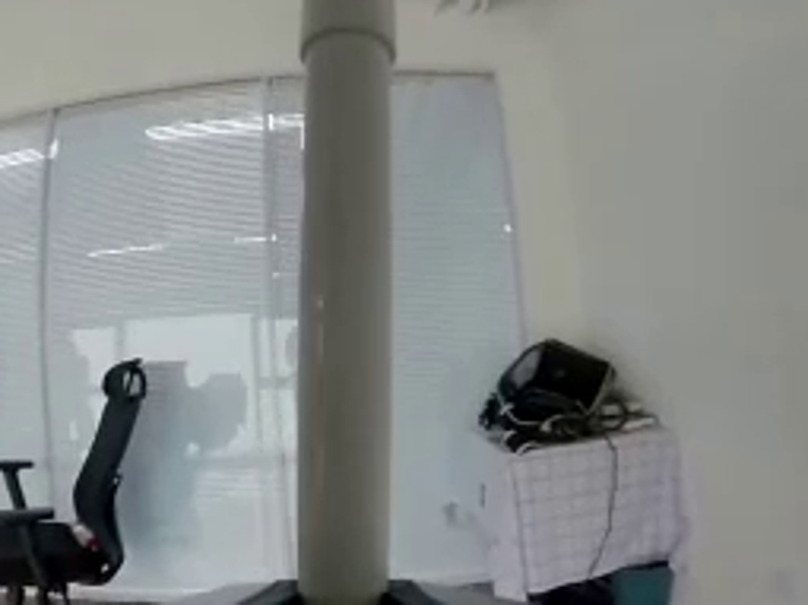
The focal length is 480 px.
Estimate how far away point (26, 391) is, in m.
1.98
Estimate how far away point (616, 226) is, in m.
1.69
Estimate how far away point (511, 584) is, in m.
1.37
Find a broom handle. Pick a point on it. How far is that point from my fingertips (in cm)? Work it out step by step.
Where the fingertips would meet: at (323, 578), depth ≈ 10.7 cm
Broom handle: at (343, 346), depth ≈ 9.8 cm
Ahead = object depth − fingertip depth = 9.8 − 10.7 = -0.9 cm
Right of the fingertips ≈ 0.5 cm
Down from the fingertips ≈ -5.4 cm
Total distance = √(ahead² + right² + down²) = √((-0.9)² + 0.5² + (-5.4)²) = 5.5 cm
